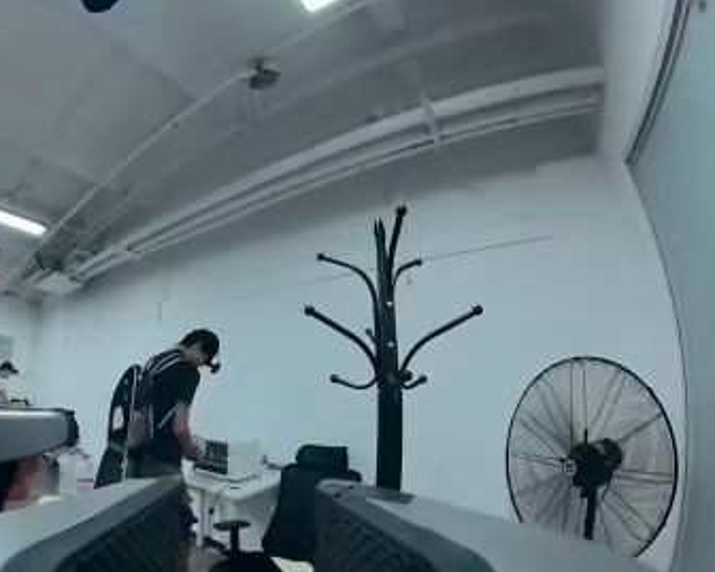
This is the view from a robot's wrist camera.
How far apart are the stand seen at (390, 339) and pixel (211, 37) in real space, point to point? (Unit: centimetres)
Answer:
Roughly 244 centimetres.
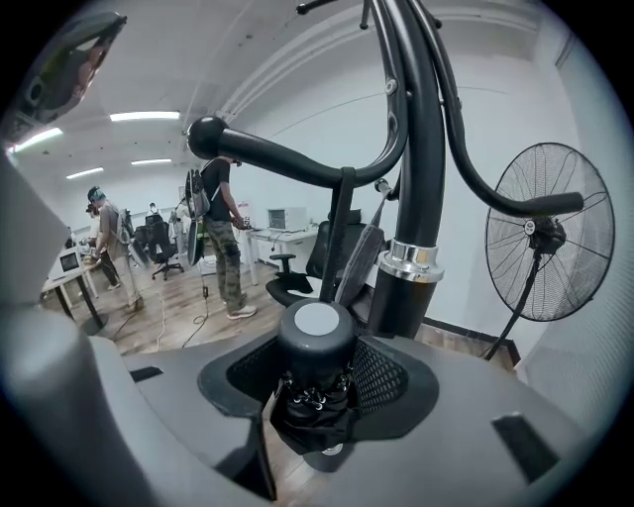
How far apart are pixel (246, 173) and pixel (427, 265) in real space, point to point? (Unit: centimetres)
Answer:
Roughly 317 centimetres.
